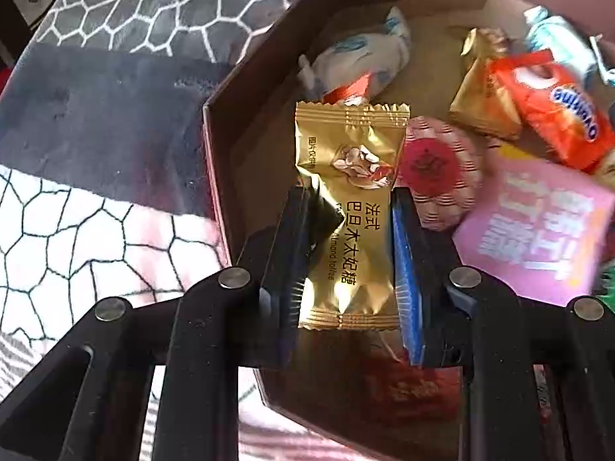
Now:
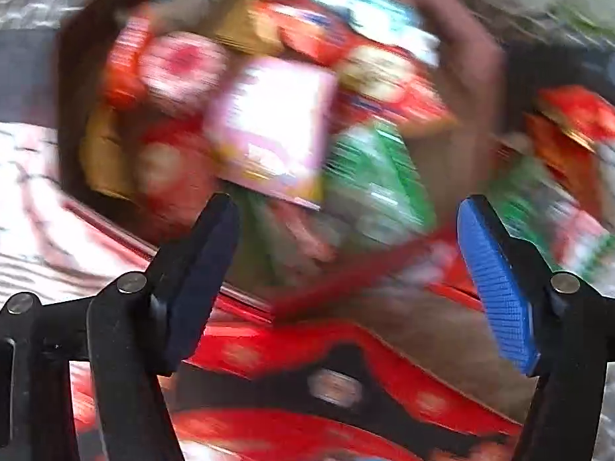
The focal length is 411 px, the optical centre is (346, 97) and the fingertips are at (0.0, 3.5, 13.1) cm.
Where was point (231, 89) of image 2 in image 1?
[493, 206]
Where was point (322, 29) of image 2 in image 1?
[575, 115]
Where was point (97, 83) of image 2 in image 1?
[274, 163]
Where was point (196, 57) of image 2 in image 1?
[449, 163]
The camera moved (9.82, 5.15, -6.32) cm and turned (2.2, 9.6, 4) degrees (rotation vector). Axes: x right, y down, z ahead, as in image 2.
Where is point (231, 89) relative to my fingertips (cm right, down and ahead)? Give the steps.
Match in image 1: (493, 206)
Lens distortion: significant, but it mostly cancels in the depth
Corrected for the turn = (493, 206) rotated by (-2.2, -9.6, -4) degrees = (428, 210)
Shift in x = 428 − 231 = 197 px
Pixels from centre = 428 − 346 = 82 px
Depth = (focal length × move right − pixels from centre × move ahead) ÷ shift = (411 × 9.82 − 82 × (-6.32)) ÷ 197 = (4036.02 − (-518.24)) ÷ 197 = 4554.26 ÷ 197 = 23.1 cm
Right of the camera ≈ -6.7 cm
Down from the camera ≈ -0.5 cm
From the fingertips = (right, down, depth) − fingertips = (-6.7, -0.5, 23.1) − (0.0, 3.5, 13.1) = (-6.7, -4.0, 10.0) cm
If I closed now, would that point be between the fingertips? no
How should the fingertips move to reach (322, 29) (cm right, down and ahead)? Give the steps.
Match in image 1: (575, 115)
Lens distortion: too large to triangulate
Estimated depth ≈ 25.6 cm
Right of the camera = (x − centre x) × depth ÷ focal length = (322 − 346) × 25.6 ÷ 411 = -1.5 cm
Down from the camera = (y − centre y) × depth ÷ focal length = (29 − 97) × 25.6 ÷ 411 = -4.2 cm
From the fingertips = (right, down, depth) − fingertips = (-1.5, -4.2, 25.6) − (0.0, 3.5, 13.1) = (-1.5, -7.7, 12.5) cm
If I closed now, would that point be between the fingertips? no
